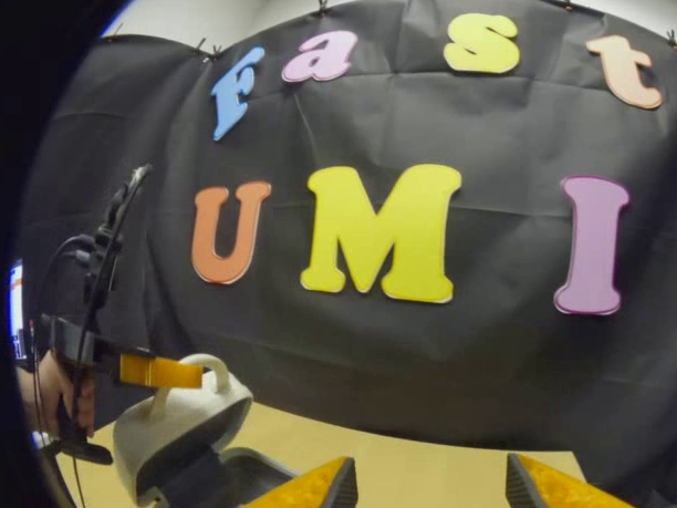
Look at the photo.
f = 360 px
[request] Where along the depth axis is point (438, 282), counting from the camera?
[reply] 762 millimetres
[request] Where along the depth axis is point (492, 445), counting from the camera?
[reply] 684 millimetres
[request] Where along the depth axis is point (627, 144), counting from the camera?
[reply] 612 millimetres
[request] Where along the depth axis is point (408, 247), counting from the camera?
[reply] 797 millimetres
[request] Where along the depth axis is point (443, 169), counting from the camera?
[reply] 779 millimetres
[request] Where along the depth axis is point (531, 324), counting from the camera?
[reply] 668 millimetres
